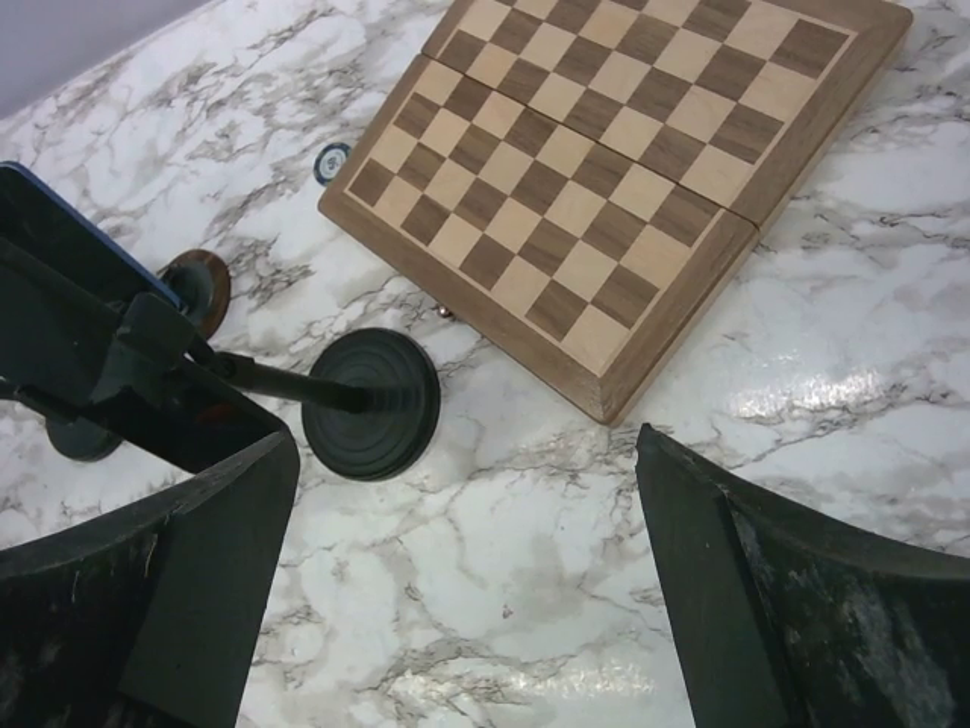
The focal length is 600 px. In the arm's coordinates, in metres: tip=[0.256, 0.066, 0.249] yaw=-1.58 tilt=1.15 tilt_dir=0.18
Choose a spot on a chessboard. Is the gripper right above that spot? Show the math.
Chessboard: at (570, 170)
Going straight down, the gripper lands at: (633, 483)
Gap right in the image ≈ -0.021 m
Gap up in the image ≈ 0.199 m
Image right, in the arm's axes = (cos(yaw), sin(yaw)) = (cos(-1.58), sin(-1.58)) = (-0.009, -1.000)
Image up, in the arm's axes = (-sin(yaw), cos(yaw)) = (1.000, -0.009)
Move = gap right * image right + gap up * image up = -0.021 * (-0.009, -1.000) + 0.199 * (1.000, -0.009) = (0.199, 0.019) m
Target = tip + move = (0.256, 0.066) + (0.199, 0.019) = (0.455, 0.085) m
Distance to move = sqrt(0.199^2 + 0.019^2) = 0.200 m
Lined up (within 0.02 m)? 0.200 >= 0.02, so no
